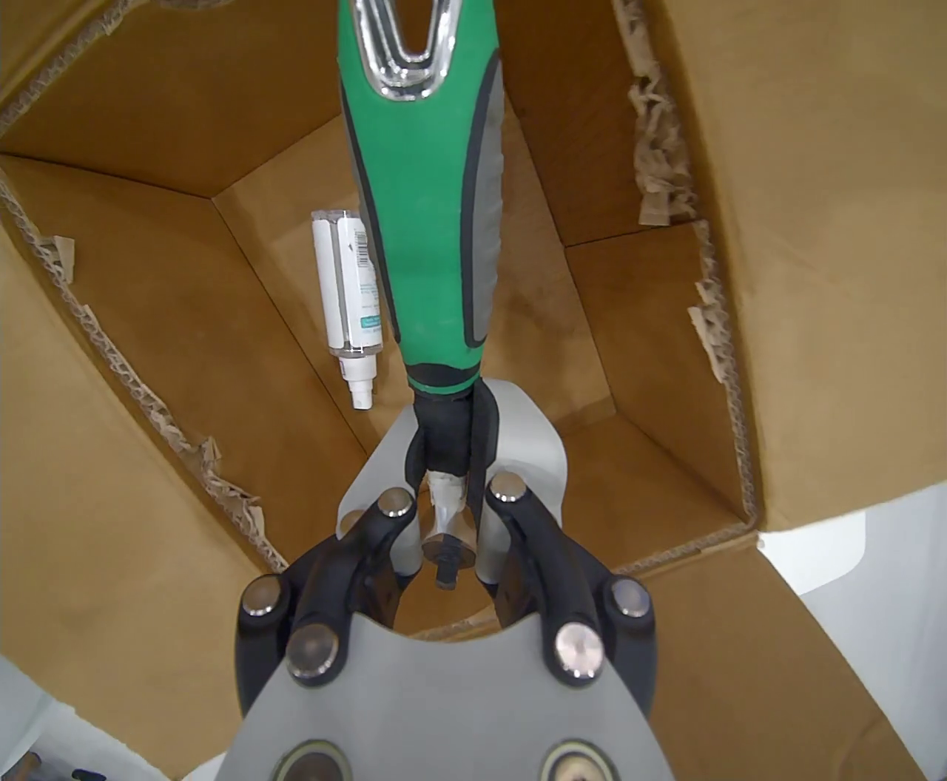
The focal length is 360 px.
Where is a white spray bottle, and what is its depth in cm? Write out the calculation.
Position in the image: (348, 289)
Opposite edges: (338, 210), (365, 410)
Span in the image = √((365 - 338)² + (410 - 210)²) = 202 px
Physical span ≈ 14.6 cm
Depth = focal length · physical span / span in the image = 360 · 14.6 / 202 = 26.0 cm
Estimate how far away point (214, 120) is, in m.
0.176
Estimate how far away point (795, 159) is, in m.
0.103
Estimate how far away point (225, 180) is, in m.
0.240
